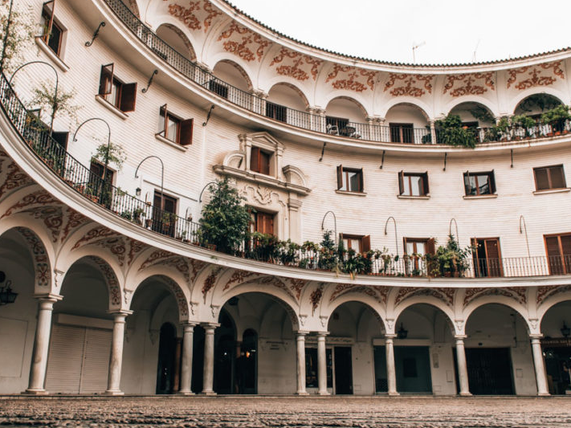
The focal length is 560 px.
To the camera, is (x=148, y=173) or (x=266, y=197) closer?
(x=148, y=173)

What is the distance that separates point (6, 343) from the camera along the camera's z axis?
15.5 m

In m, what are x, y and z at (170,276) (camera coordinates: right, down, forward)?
(-3.57, 1.94, 17.27)

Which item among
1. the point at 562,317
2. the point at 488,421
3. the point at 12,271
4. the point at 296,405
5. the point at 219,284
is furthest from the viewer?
the point at 562,317

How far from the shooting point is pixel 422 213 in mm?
24591

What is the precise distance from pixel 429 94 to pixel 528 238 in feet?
26.0

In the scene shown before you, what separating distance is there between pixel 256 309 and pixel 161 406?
13.5 metres

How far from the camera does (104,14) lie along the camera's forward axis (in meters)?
15.7

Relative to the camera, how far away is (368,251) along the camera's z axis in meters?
21.7

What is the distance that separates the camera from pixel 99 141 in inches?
639

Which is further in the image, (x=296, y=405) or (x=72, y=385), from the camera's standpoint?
(x=72, y=385)

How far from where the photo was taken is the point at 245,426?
13.6 ft

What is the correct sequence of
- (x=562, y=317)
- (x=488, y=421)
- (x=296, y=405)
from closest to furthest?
(x=488, y=421), (x=296, y=405), (x=562, y=317)

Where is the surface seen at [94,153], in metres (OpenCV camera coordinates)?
(-5.51, -1.74, 15.92)

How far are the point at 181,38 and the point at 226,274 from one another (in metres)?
9.08

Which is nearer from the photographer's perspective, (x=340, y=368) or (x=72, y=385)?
(x=72, y=385)

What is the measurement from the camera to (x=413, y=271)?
22.5 meters

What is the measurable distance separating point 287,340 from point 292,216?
5.18 metres

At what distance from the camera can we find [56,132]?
14.2 m

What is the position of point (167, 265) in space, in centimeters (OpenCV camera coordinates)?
(-363, 158, 1709)

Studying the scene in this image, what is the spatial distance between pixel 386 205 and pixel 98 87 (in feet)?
43.3

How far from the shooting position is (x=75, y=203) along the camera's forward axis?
12048mm

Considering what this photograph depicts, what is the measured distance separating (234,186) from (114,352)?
26.1ft
